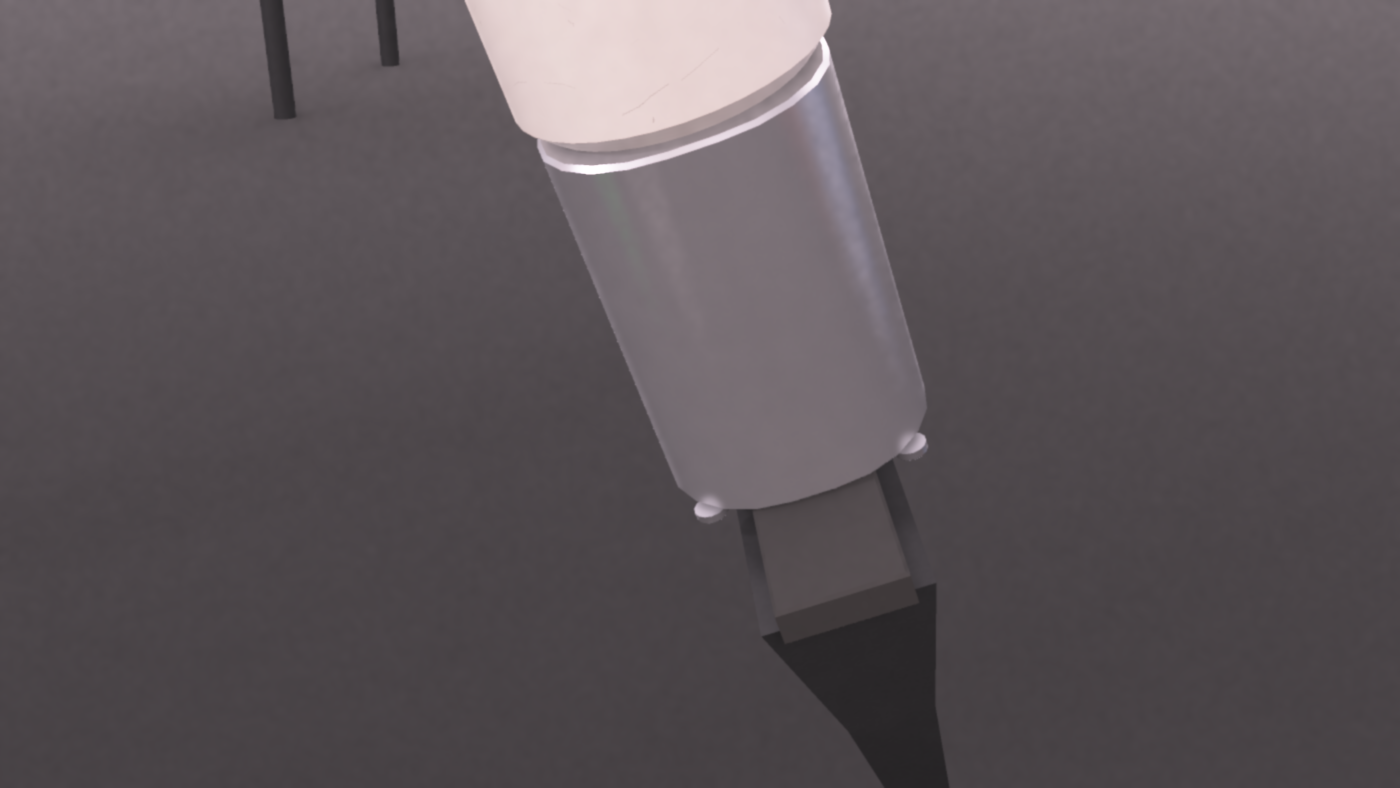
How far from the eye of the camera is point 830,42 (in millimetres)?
2396

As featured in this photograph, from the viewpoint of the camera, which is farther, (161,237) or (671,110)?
(161,237)

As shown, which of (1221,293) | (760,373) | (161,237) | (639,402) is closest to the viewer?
(760,373)

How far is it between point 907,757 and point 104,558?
686mm

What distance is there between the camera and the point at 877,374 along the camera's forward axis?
0.21m

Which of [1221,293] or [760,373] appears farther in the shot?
[1221,293]

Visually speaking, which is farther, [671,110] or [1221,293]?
[1221,293]

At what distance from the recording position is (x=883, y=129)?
1801 millimetres

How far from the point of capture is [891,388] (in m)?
0.21

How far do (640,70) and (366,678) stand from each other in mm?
583

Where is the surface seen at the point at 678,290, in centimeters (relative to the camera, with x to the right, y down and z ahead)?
(-0.3, -1.3, 19.6)

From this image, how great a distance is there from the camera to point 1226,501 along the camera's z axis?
0.87 m

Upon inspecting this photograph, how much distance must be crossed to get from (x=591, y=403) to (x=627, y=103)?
847mm

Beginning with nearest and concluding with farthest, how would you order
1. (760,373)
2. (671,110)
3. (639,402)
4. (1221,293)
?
(671,110) < (760,373) < (639,402) < (1221,293)

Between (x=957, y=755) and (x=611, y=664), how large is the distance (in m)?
0.17

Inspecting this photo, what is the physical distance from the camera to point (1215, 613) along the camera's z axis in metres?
0.76

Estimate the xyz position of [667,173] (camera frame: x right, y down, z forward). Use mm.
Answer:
(-4, -27, 186)

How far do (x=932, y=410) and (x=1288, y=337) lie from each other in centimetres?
31.1

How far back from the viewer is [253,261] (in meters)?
1.35

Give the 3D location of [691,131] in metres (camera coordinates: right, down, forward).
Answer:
(-0.001, -0.032, 0.186)

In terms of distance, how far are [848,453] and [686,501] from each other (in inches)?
26.55

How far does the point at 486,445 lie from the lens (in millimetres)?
963

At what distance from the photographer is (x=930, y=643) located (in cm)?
21.7
